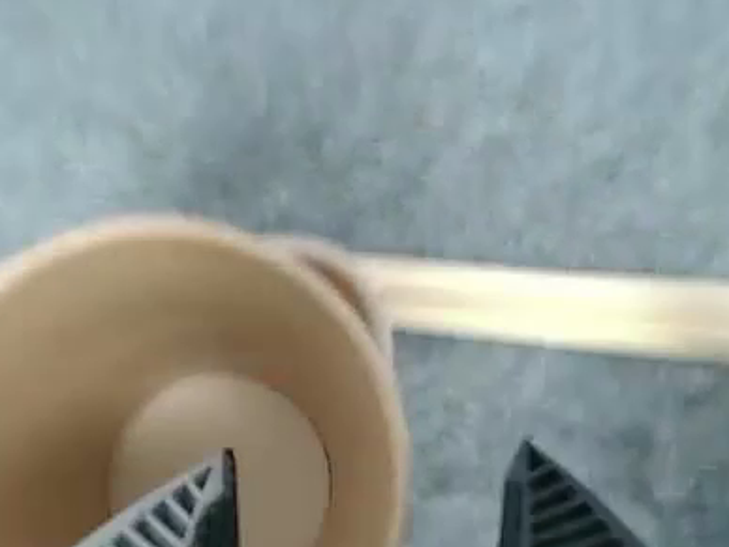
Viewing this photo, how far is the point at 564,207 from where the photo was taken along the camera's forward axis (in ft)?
0.891

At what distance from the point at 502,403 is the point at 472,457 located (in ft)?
0.063

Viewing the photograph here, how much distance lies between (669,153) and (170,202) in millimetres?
156

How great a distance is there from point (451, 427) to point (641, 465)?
0.189 ft

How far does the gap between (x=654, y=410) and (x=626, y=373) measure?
14 millimetres

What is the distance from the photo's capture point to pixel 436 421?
0.862ft

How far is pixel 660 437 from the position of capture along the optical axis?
0.264 meters

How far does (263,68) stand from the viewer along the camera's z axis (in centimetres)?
27.6

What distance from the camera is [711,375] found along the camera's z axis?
26.7 cm

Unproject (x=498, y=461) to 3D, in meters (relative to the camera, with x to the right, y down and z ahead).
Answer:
(0.041, 0.057, 0.262)

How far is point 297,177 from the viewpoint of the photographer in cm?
27.2

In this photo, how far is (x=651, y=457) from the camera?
263mm

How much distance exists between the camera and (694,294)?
269 millimetres

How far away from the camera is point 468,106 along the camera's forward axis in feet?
0.903

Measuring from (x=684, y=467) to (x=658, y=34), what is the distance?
0.439 ft

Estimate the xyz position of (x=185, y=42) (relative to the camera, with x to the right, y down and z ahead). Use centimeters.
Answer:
(-5.8, -7.4, 27.7)

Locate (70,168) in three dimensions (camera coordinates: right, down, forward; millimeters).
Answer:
(-94, -34, 271)

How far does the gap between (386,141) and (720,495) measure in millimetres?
147
